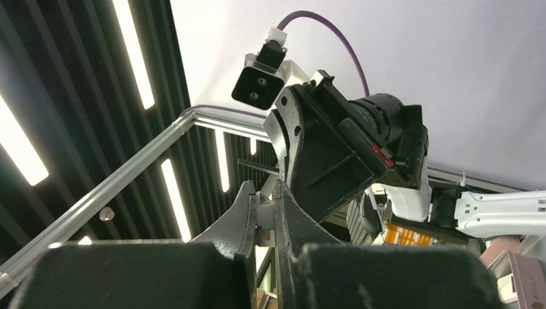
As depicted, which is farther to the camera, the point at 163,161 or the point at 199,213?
the point at 199,213

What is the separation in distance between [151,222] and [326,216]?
2.951m

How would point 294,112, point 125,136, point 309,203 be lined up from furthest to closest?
point 125,136 > point 294,112 > point 309,203

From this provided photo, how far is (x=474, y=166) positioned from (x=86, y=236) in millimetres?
2516

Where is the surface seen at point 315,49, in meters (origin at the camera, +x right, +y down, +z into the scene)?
(0.094, -0.230, 0.647)

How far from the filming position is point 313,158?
0.215 m

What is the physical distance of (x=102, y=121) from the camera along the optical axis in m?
2.068

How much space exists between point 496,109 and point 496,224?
286 mm

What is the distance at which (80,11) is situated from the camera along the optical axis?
1723mm

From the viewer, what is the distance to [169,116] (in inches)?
102.12

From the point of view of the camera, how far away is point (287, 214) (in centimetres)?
9.7

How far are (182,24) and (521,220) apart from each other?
2.518ft

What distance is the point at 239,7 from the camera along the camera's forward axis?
65.1 cm

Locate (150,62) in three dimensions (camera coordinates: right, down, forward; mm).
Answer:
(-946, -715, 2263)

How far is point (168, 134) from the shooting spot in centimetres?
80.0

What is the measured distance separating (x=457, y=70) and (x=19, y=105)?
80.57 inches

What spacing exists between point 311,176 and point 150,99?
93.03 inches

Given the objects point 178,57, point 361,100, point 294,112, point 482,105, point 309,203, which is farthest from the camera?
point 178,57

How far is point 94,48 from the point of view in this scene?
1861 millimetres

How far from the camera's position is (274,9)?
626 mm

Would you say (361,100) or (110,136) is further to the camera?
(110,136)

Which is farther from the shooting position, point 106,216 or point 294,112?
point 106,216

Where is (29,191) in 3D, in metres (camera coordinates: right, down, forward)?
(-1.482, 0.225, 1.771)
